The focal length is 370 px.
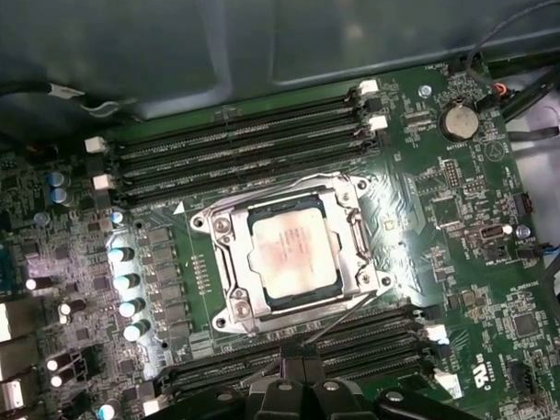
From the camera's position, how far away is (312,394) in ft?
0.359

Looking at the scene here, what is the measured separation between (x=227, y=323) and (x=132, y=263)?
0.061 meters

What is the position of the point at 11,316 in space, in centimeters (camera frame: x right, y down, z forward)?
(-12.4, 4.9, 16.6)

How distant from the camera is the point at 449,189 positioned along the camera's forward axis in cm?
21.3

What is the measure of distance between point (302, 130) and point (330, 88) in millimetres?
31

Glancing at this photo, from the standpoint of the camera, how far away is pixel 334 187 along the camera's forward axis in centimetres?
20.4

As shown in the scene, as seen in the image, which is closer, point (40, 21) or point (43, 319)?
point (40, 21)

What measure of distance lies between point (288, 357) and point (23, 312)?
133 millimetres

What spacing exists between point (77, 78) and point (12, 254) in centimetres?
10.4

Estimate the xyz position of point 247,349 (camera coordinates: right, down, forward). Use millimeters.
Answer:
(-17, 75, 194)

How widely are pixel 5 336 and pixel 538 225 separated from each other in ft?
0.983

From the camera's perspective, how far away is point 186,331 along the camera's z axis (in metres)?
0.188

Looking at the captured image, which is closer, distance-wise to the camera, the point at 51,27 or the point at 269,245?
the point at 51,27

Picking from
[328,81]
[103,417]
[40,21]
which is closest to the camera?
[40,21]

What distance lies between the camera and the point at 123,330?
192 millimetres

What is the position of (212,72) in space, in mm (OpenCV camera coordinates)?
(-33, -67, 179)

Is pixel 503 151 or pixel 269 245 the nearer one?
pixel 269 245

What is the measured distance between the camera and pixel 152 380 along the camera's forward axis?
175 mm

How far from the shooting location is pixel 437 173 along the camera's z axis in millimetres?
214

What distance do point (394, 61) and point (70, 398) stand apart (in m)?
0.256

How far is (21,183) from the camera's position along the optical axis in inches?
7.76

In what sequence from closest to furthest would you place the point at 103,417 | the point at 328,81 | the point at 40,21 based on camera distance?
the point at 40,21 < the point at 103,417 < the point at 328,81

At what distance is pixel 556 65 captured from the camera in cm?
23.7
